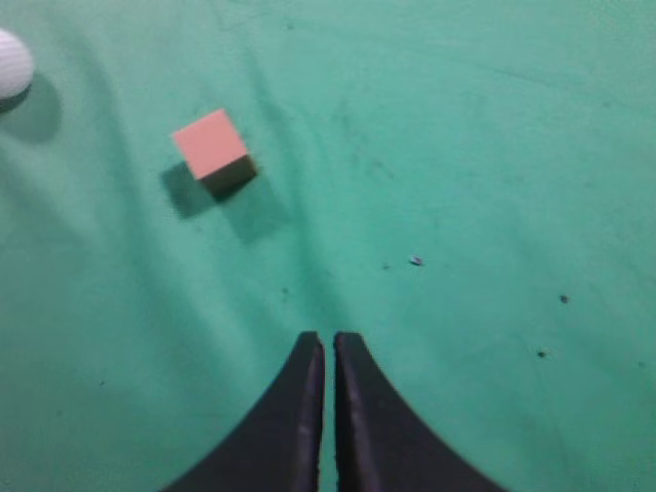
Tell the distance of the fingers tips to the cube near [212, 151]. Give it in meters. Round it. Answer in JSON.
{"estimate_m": 0.17}

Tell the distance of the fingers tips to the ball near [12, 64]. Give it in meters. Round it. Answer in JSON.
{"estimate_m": 0.27}

